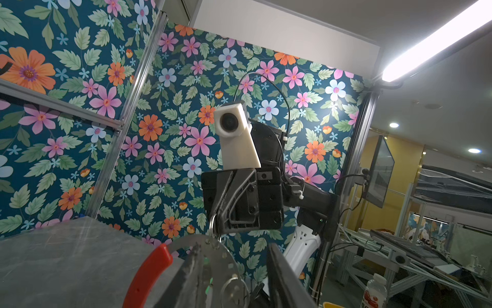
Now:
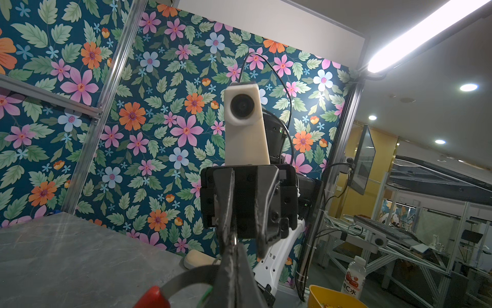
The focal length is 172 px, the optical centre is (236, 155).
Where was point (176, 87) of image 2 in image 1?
[191, 100]
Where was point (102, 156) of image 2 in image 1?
[122, 165]
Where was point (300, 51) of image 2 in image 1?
[311, 63]
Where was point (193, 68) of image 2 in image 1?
[207, 82]
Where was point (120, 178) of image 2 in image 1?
[138, 186]
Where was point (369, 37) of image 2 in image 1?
[384, 46]
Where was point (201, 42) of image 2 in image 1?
[215, 58]
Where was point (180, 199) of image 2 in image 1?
[193, 207]
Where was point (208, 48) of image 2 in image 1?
[221, 62]
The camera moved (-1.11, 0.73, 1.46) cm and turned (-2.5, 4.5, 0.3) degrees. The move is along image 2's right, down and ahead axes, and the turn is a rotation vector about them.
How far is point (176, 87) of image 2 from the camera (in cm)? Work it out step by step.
Same point in image 1: (191, 100)
Lens distortion: small
Corrected for the turn = (191, 100) rotated by (2.5, -4.5, -0.3) degrees = (175, 90)
Disparity in y = 90 − 87 = 3 px, too small to triangulate
Depth ≈ 75.5 cm
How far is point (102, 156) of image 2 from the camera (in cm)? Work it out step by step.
Same point in image 1: (122, 165)
Lens distortion: small
Corrected for the turn = (122, 165) rotated by (2.5, -4.5, -0.3) degrees = (102, 159)
Disparity in y = 159 − 156 = 3 px, too small to triangulate
Depth ≈ 75.5 cm
